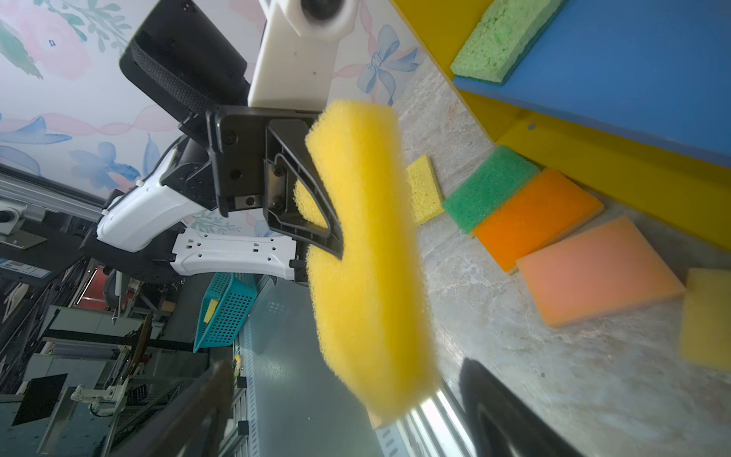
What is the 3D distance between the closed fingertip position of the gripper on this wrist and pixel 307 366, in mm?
514

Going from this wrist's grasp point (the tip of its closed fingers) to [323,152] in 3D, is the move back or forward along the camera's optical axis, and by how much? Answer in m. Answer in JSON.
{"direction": "forward", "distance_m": 0.018}

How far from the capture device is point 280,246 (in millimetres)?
435

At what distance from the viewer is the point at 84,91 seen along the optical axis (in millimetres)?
476

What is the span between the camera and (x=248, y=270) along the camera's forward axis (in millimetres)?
433

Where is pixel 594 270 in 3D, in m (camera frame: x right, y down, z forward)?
(0.238, 0.038, 0.245)

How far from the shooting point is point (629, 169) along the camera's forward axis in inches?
10.36

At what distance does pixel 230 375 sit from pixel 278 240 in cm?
36.1

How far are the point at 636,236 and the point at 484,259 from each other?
5.71 inches

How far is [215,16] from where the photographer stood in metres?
0.48

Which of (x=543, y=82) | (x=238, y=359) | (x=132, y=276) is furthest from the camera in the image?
(x=238, y=359)

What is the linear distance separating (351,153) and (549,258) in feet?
0.94

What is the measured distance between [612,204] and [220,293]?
1.10 m

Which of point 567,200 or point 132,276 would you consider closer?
point 567,200

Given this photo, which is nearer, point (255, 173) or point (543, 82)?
point (255, 173)

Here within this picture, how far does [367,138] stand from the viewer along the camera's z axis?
0.320 ft

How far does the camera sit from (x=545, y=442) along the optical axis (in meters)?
0.06

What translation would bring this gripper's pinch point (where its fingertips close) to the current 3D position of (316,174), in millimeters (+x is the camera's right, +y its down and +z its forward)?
(-13, -74, 27)

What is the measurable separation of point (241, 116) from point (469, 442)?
38.4 centimetres

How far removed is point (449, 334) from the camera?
13.94 inches

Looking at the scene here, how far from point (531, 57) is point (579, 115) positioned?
83 mm

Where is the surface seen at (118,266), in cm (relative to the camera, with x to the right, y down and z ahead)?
(-32.4, 5.0, 36.6)

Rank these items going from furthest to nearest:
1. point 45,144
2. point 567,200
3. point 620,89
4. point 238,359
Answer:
point 238,359
point 45,144
point 567,200
point 620,89

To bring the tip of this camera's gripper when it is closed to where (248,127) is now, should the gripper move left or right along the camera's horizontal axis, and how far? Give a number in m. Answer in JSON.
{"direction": "left", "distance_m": 0.052}

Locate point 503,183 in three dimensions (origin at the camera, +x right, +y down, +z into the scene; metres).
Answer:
(0.213, -0.057, 0.347)

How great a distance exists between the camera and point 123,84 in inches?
19.20

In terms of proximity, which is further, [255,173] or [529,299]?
[529,299]
